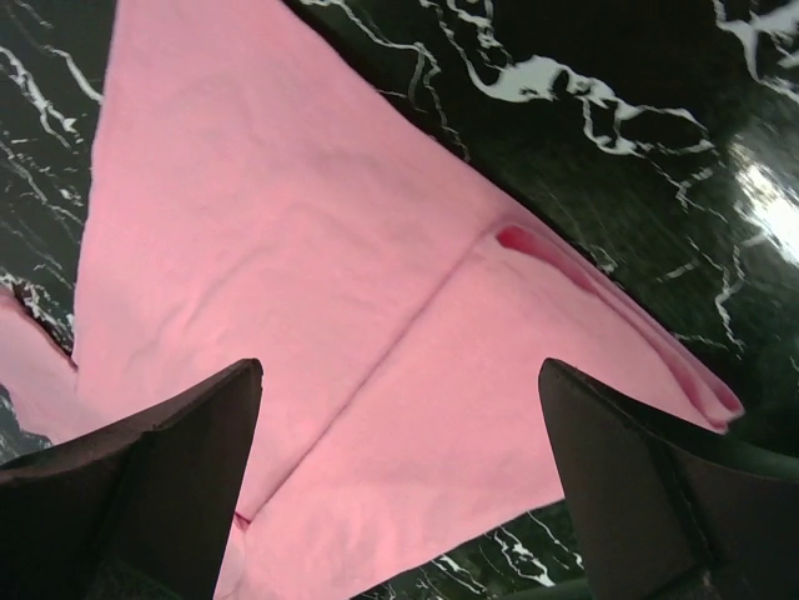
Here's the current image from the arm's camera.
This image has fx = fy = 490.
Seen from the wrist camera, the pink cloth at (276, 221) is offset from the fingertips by 7 centimetres left.
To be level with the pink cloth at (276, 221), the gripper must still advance 12 centimetres.
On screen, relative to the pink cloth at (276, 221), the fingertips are lower.
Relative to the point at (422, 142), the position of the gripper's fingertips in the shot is lower.
